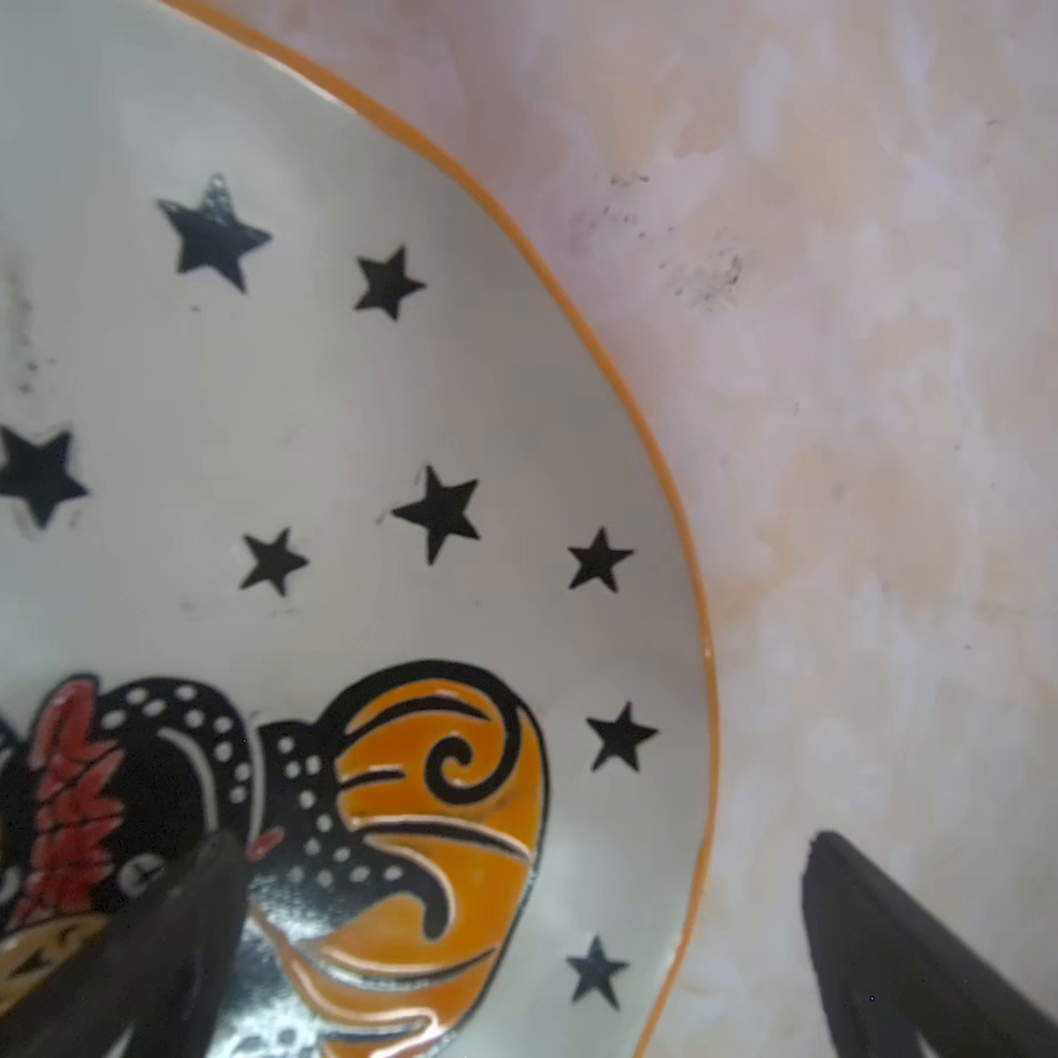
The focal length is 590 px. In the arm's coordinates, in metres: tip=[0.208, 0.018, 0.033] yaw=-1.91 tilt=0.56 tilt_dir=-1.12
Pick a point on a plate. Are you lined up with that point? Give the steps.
Plate: pixel (189, 526)
Spot straight below the gripper: (467, 805)
Error right in the picture ~ -0.045 m
Error up in the picture ~ 0.051 m
Picture right, in the arm's axes = (cos(yaw), sin(yaw)) = (cos(-1.91), sin(-1.91)) = (-0.333, -0.943)
Picture up, in the arm's axes = (-sin(yaw), cos(yaw)) = (0.943, -0.333)
Move = error right * picture right + error up * picture up = -0.045 * (-0.333, -0.943) + 0.051 * (0.943, -0.333) = (0.063, 0.025) m
New position = tip + move = (0.208, 0.018) + (0.063, 0.025) = (0.271, 0.043) m
Distance to move = sqrt(0.063**2 + 0.025**2) = 0.068 m
Lined up (within 0.02 m)? 0.068 >= 0.02, so no
